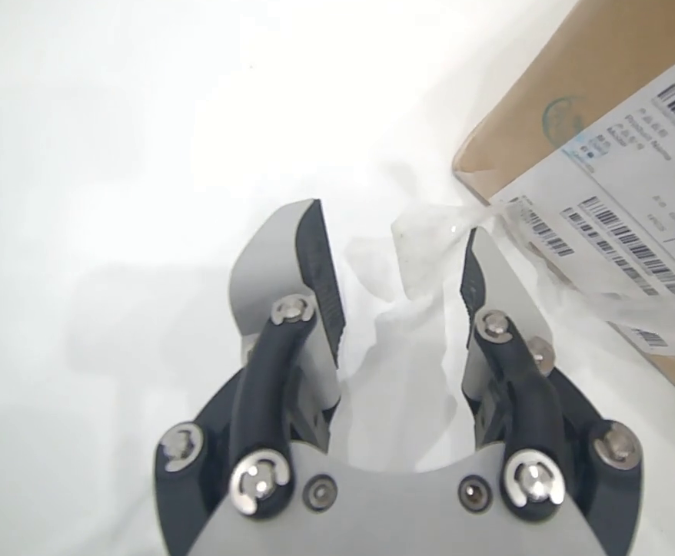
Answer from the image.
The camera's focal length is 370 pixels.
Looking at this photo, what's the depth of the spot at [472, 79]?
About 6.6 in.

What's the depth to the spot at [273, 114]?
About 6.3 in.

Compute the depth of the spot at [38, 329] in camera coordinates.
About 5.8 in.

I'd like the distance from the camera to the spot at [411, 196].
About 6.2 in.

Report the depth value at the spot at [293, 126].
About 6.3 in.

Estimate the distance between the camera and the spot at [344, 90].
About 6.4 in.

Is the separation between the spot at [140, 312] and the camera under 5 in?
Nope.

